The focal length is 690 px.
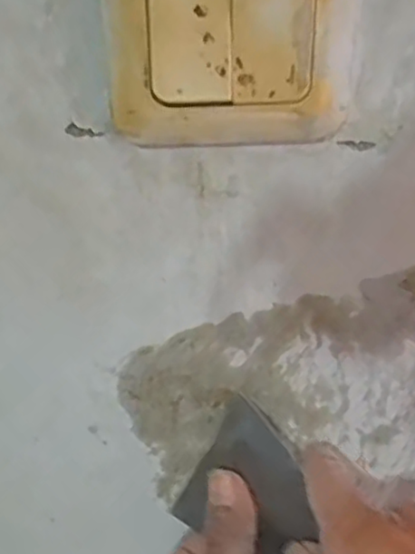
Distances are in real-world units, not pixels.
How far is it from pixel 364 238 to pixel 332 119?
5.3 centimetres

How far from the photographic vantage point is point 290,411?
0.978 feet

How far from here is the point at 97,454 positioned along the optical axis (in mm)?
303

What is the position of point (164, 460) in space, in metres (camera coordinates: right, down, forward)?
(-0.019, 0.082, 0.307)

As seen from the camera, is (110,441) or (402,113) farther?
(110,441)

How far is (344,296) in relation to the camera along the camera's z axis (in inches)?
10.69

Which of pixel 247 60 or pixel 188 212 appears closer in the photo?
pixel 247 60

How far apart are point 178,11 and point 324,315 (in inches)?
5.13

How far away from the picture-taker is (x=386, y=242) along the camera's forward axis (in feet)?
0.858

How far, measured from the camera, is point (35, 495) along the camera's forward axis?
1.038 ft

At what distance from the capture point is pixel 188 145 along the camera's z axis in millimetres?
237

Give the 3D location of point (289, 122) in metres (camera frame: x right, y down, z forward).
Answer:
(0.027, -0.051, 0.226)

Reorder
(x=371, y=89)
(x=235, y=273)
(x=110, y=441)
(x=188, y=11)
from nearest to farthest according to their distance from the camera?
1. (x=188, y=11)
2. (x=371, y=89)
3. (x=235, y=273)
4. (x=110, y=441)

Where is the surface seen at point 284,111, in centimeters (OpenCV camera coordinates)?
(2.5, -5.4, 22.3)

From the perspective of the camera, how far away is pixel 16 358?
0.915 feet

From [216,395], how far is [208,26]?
0.498 ft

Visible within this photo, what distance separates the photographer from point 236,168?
0.800 ft

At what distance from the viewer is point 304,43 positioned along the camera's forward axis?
0.211m

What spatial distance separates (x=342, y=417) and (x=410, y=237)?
0.088 meters

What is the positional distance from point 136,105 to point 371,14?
8.1 cm

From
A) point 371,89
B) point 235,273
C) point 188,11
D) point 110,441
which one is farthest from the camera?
point 110,441

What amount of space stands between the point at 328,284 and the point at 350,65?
84 millimetres

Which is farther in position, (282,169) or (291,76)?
(282,169)
